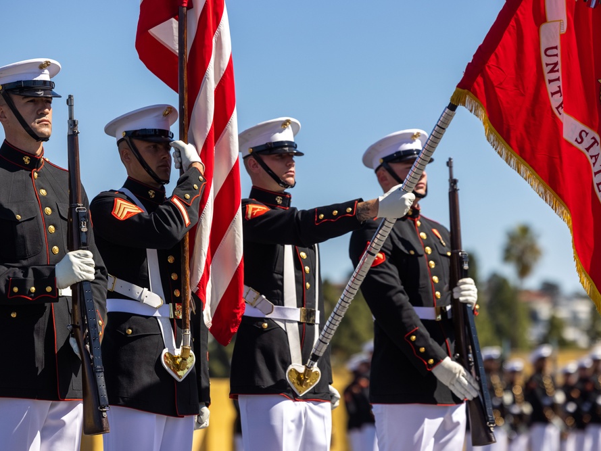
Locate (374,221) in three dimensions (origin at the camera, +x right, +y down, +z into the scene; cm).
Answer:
(52, -3, 1398)

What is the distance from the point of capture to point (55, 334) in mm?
9930

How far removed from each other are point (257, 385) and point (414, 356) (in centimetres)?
129

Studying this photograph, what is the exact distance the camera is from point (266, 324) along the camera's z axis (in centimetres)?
1269

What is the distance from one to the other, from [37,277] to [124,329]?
137 cm

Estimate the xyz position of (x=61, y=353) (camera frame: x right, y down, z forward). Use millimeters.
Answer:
(-1200, 641, 9907)

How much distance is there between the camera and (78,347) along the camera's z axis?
32.2 ft

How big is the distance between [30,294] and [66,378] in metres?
0.56

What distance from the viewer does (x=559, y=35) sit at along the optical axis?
11838 millimetres

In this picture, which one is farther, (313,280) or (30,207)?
(313,280)

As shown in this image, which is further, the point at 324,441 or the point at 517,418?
the point at 517,418

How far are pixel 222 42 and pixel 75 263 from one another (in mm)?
3129

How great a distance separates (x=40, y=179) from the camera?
10453mm

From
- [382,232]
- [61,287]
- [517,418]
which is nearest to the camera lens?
[61,287]

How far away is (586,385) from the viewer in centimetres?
4004

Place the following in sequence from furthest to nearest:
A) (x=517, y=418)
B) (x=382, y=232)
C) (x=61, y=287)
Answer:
(x=517, y=418) > (x=382, y=232) > (x=61, y=287)

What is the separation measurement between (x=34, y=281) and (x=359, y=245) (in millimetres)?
4683

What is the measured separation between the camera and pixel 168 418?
11.0 meters

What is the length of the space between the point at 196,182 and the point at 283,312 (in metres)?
2.04

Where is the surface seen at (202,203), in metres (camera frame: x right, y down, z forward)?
(-0.58, -0.13, 11.67)

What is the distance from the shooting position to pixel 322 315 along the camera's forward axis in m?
13.6

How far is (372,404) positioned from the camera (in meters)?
13.7

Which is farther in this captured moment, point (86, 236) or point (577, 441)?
point (577, 441)
